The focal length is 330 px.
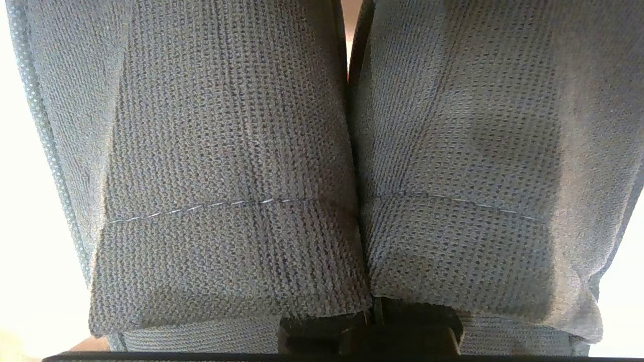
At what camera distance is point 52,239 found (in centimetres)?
49.1

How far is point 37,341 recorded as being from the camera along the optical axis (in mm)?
550

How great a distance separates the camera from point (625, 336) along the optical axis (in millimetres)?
353

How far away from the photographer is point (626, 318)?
1.142 ft
